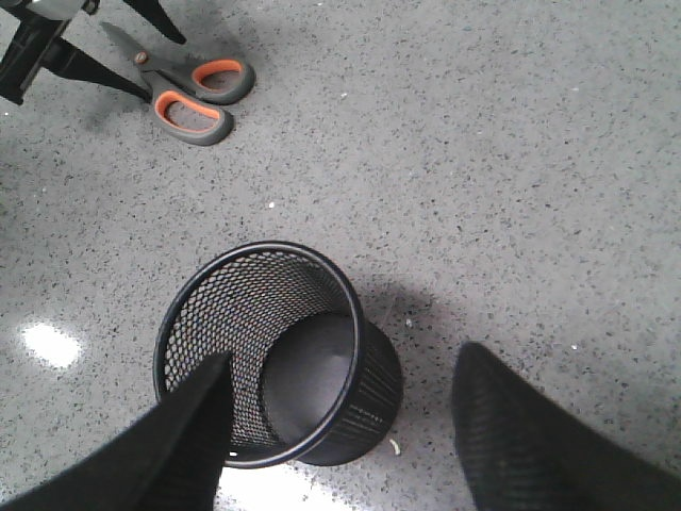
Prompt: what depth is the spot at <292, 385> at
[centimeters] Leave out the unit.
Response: 28.6

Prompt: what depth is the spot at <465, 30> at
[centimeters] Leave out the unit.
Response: 36.7

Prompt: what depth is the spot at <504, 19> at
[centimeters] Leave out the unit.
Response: 36.1

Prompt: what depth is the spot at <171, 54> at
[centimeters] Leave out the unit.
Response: 44.3

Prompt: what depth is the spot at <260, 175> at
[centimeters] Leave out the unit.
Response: 36.3

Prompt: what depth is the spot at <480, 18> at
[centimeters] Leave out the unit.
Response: 36.7

